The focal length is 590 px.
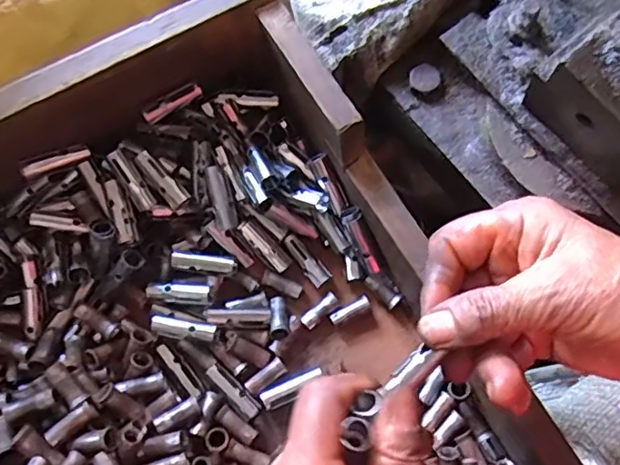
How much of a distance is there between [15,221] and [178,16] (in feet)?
0.493

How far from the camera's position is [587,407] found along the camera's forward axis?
1.114ft

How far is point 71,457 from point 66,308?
3.39 inches

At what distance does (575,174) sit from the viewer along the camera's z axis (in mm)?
324

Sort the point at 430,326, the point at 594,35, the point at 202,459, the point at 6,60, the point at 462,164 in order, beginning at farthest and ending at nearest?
1. the point at 6,60
2. the point at 462,164
3. the point at 202,459
4. the point at 594,35
5. the point at 430,326

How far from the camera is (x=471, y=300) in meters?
0.246

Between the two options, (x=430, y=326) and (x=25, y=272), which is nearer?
(x=430, y=326)

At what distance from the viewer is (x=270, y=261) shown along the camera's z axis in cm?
36.1

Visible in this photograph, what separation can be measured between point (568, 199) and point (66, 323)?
297mm

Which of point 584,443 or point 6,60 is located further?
point 6,60

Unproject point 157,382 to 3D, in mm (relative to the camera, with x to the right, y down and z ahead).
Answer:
(-84, 83, 334)

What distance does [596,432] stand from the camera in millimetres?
335

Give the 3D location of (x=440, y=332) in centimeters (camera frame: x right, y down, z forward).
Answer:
(5.5, 4.3, 24.9)

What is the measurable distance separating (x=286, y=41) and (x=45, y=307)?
0.666 feet

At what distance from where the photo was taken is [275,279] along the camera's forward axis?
361mm

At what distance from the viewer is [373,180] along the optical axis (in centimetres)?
33.1

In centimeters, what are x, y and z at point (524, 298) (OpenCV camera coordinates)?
(8.6, 2.7, 23.2)

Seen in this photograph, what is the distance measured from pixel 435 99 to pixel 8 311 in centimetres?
28.1

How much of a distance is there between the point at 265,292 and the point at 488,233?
0.150 m

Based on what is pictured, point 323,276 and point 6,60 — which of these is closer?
point 323,276

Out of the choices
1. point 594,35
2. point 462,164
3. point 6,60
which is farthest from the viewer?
point 6,60

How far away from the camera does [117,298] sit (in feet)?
1.168

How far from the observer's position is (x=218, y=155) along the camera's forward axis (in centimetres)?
35.6
